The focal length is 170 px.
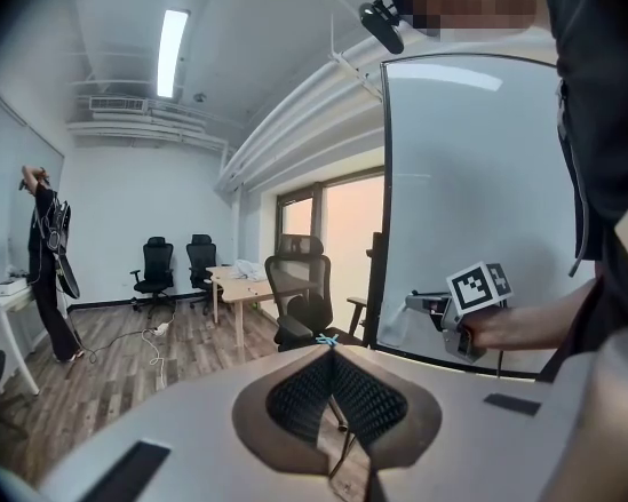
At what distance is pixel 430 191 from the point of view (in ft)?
1.137

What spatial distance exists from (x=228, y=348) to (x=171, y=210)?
2.391m

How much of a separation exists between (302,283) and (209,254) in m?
2.199

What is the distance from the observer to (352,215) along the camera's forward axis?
1.670 meters

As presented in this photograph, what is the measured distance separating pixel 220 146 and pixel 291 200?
1.668 meters

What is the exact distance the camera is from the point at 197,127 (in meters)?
2.166

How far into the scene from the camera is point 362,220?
159.1cm

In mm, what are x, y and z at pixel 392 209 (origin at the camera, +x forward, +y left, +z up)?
(405, -197, 106)

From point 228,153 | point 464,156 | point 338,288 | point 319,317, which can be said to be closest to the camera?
point 464,156

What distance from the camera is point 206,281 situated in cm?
234.4

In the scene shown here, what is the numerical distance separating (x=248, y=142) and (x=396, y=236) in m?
1.636

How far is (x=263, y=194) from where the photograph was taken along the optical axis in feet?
7.970

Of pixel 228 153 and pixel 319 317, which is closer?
pixel 319 317

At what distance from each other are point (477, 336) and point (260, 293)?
117.3cm

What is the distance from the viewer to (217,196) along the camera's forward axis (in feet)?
9.539

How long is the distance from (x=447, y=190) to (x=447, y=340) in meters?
0.322

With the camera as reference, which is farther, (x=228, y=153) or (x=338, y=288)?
(x=228, y=153)

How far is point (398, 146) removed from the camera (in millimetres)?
385

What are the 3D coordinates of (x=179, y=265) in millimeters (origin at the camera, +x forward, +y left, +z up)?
(2570, 2312, -222)

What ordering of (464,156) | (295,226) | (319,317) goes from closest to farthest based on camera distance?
(464,156), (319,317), (295,226)

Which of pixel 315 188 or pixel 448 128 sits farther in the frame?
pixel 315 188

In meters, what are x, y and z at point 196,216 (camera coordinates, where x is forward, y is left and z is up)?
(2.706, 2.043, 0.614)

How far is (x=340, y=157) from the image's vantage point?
131.5 cm
